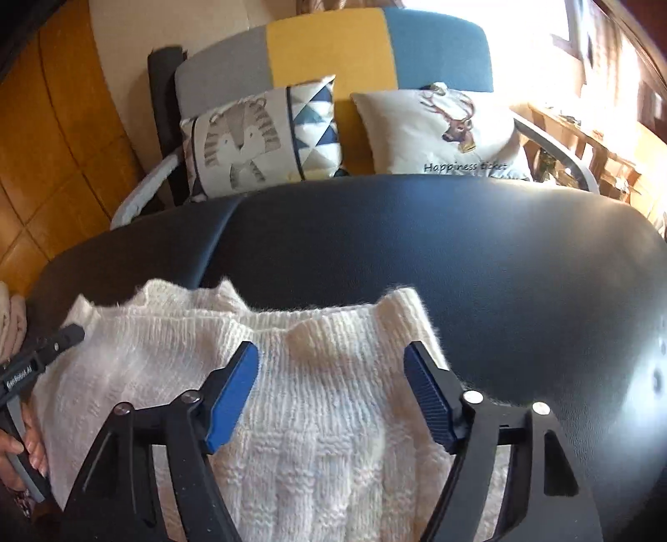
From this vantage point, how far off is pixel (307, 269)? Close to 9 in.
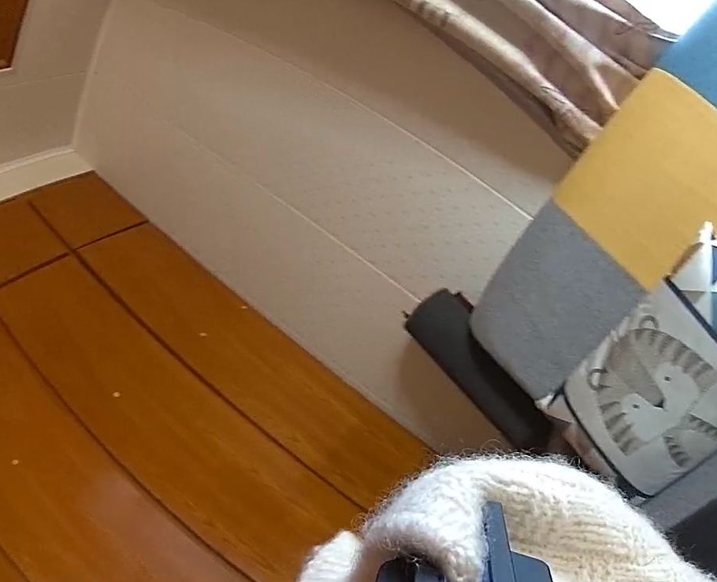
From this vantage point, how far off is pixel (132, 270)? Close to 64 in.
